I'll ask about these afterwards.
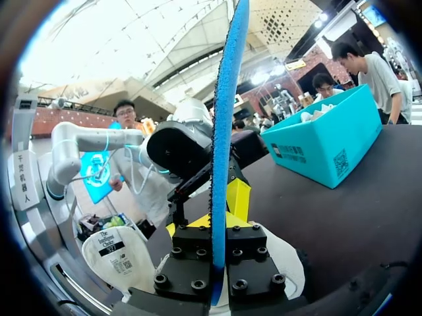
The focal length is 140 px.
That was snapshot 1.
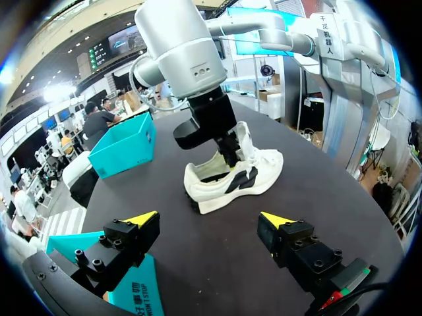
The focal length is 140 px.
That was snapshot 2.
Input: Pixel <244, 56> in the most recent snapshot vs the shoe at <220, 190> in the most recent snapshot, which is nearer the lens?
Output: The shoe at <220, 190> in the most recent snapshot.
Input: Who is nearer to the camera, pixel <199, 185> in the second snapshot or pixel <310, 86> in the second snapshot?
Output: Pixel <199, 185> in the second snapshot.
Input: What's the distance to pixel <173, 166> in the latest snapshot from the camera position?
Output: 0.51 metres.
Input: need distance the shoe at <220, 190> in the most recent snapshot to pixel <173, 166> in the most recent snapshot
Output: 0.27 metres.
